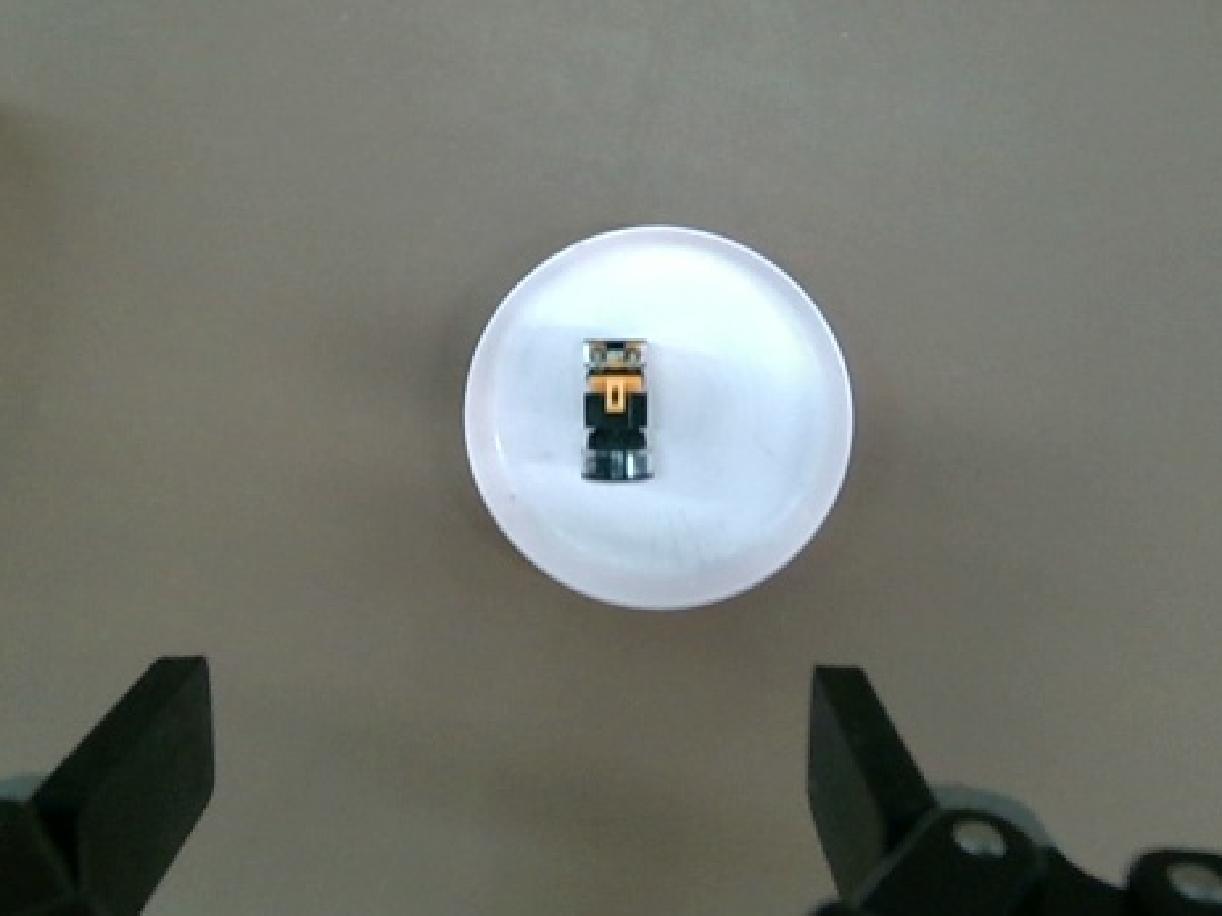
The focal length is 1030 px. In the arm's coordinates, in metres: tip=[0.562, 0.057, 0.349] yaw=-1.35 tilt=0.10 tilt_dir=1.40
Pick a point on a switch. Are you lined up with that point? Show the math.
Switch: pixel (618, 410)
Spot straight below the gripper: (620, 398)
Gap right in the image ≈ 0.000 m
Gap up in the image ≈ -0.006 m
Image right, in the arm's axes = (cos(yaw), sin(yaw)) = (cos(-1.35), sin(-1.35)) = (0.219, -0.976)
Image up, in the arm's axes = (-sin(yaw), cos(yaw)) = (0.976, 0.219)
Move = gap right * image right + gap up * image up = 0.000 * (0.219, -0.976) + (-0.006) * (0.976, 0.219) = (-0.006, -0.001) m
Target = tip + move = (0.562, 0.057) + (-0.006, -0.001) = (0.556, 0.056) m
Distance to move = sqrt((-0.006)^2 + (-0.001)^2) = 0.006 m
Lined up (within 0.02 m)? 0.006 < 0.02, so yes
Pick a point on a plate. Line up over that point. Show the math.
Plate: pixel (764, 473)
Spot straight below the gripper: (620, 398)
Gap right in the image ≈ 0.068 m
Gap up in the image ≈ -0.042 m
Image right, in the arm's axes = (cos(yaw), sin(yaw)) = (cos(-1.35), sin(-1.35)) = (0.219, -0.976)
Image up, in the arm's axes = (-sin(yaw), cos(yaw)) = (0.976, 0.219)
Move = gap right * image right + gap up * image up = 0.068 * (0.219, -0.976) + (-0.042) * (0.976, 0.219) = (-0.026, -0.076) m
Target = tip + move = (0.562, 0.057) + (-0.026, -0.076) = (0.536, -0.019) m
Distance to move = sqrt((-0.026)^2 + (-0.076)^2) = 0.080 m
Lined up already (within 0.02 m)? 0.080 >= 0.02, so no
